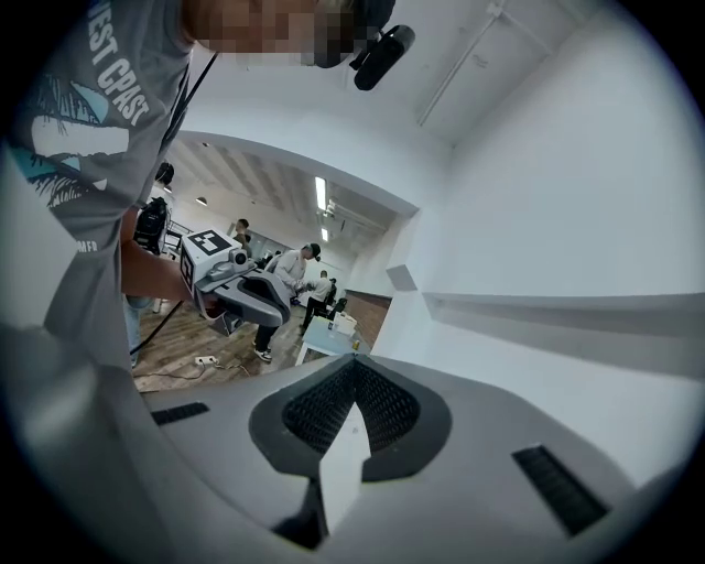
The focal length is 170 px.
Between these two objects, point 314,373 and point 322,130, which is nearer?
point 314,373

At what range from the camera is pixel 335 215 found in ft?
10.875

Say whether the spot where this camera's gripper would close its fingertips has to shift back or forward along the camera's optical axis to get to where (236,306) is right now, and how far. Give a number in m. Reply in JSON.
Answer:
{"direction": "forward", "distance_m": 0.082}

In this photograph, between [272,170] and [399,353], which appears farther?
[272,170]

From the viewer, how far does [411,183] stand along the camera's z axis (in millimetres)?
1137

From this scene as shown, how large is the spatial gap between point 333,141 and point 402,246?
37.56 inches

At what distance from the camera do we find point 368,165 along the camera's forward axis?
3.513ft

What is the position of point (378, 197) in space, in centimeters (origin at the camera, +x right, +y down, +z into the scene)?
(17.3, -62.1, 121.2)

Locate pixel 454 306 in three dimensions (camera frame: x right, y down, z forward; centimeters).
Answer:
(58.8, 17.6, 90.1)

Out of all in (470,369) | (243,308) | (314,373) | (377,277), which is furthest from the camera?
(377,277)

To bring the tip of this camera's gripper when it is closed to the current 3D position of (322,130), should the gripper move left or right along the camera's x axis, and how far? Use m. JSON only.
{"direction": "left", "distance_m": 0.252}

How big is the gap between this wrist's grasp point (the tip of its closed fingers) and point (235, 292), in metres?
0.181

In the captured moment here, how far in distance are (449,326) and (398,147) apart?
1.398m

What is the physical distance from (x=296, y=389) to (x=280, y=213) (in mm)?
5737

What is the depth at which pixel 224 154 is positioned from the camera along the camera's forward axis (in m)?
2.910

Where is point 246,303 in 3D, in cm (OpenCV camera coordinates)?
(-13.9, 3.3, 18.7)

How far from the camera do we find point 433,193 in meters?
1.173

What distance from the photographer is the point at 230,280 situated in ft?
0.677

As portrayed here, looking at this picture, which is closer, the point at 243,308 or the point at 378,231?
the point at 243,308

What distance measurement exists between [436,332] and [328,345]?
94.9 centimetres

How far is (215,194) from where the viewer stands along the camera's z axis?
429.0 cm

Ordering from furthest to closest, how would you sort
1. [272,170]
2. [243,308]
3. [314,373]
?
[272,170] > [243,308] > [314,373]

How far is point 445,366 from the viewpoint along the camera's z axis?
30.48 inches

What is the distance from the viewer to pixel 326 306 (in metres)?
3.669

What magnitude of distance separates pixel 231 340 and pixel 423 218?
254.4 centimetres

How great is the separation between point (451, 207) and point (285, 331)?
3.281 m

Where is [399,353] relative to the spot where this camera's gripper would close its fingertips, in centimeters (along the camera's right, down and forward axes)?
(28.3, 43.1, 88.3)
